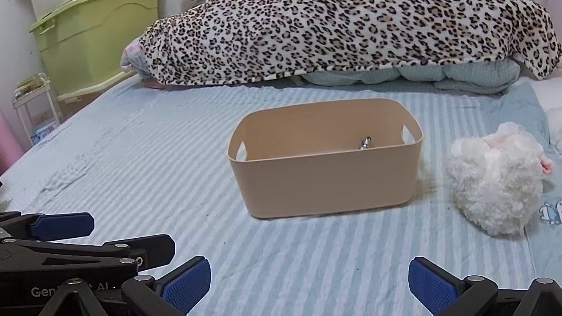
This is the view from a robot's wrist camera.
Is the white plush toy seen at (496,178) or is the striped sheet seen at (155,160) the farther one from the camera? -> The striped sheet.
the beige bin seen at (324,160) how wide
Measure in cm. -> Roughly 26.6 centimetres.
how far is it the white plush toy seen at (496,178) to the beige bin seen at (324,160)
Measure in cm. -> Roughly 24.3 centimetres.
